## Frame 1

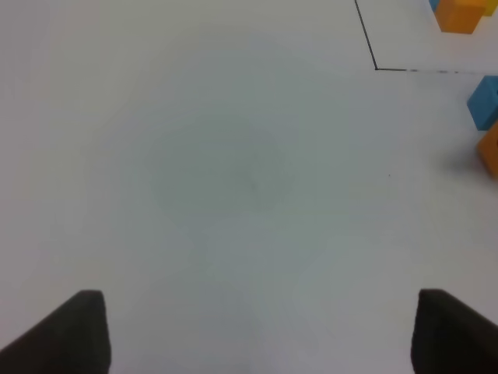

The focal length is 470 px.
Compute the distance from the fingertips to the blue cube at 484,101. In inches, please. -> 17.0 inches
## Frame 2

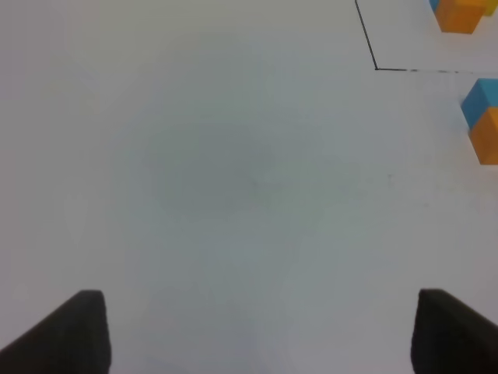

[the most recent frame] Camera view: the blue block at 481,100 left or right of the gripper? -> right
